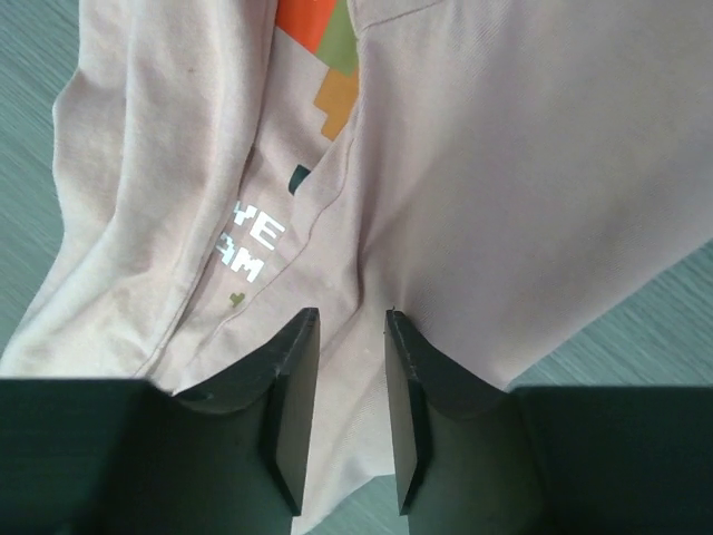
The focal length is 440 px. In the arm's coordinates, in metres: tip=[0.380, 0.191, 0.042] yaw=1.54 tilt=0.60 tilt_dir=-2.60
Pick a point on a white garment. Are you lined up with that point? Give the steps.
White garment: pixel (516, 173)
Spot straight below the gripper: (370, 295)
Gap right in the picture ≈ 0.047 m
Gap up in the picture ≈ 0.050 m
Picture right, in the arm's axes = (cos(yaw), sin(yaw)) = (cos(1.54), sin(1.54)) = (0.031, 1.000)
Picture up, in the arm's axes = (-sin(yaw), cos(yaw)) = (-1.000, 0.031)
Move = gap right · picture right + gap up · picture up = 0.047 · (0.031, 1.000) + 0.050 · (-1.000, 0.031) = (-0.049, 0.049) m
Goal = tip + move = (0.380, 0.191) + (-0.049, 0.049) = (0.331, 0.240) m
Distance to move = √((-0.049)² + 0.049²) = 0.069 m
Lined up (within 0.02 m)? 0.069 ≥ 0.02, so no
